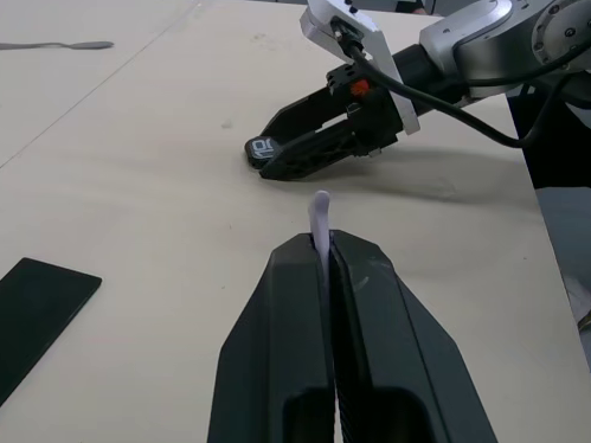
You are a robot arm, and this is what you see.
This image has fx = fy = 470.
the surface at (522, 192) depth value = 13.4 inches
the surface at (373, 53) vs the surface at (84, 62) farther = The surface at (84, 62)
straight-line distance the surface at (373, 53) to the surface at (511, 53) = 3.5 inches
